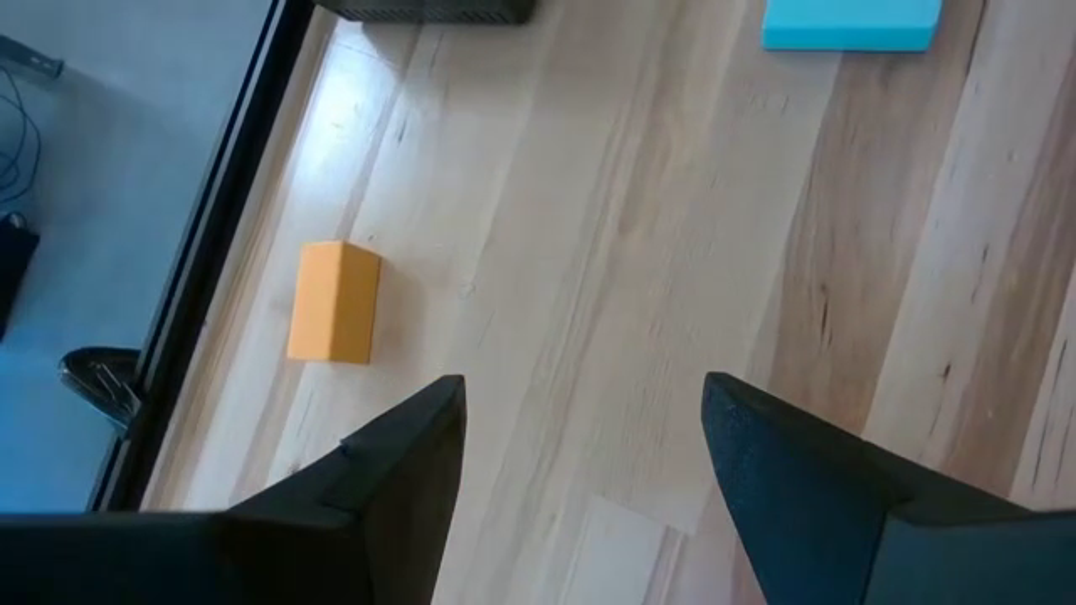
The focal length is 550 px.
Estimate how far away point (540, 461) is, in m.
0.242
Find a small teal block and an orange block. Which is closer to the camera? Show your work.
Small teal block: pixel (876, 26), depth: about 20.4 cm
Orange block: pixel (330, 336), depth: about 26.7 cm
Compare the depths: 20.4 < 26.7
Answer: small teal block
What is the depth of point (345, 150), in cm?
32.3
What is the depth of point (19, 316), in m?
2.225
